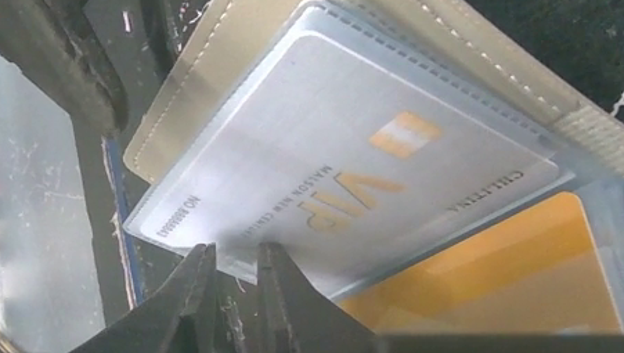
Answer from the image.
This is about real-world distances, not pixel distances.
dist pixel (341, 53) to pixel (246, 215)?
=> 4.8 cm.
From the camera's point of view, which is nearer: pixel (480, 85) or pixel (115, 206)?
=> Pixel (480, 85).
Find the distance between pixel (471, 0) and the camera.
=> 14.2 cm.
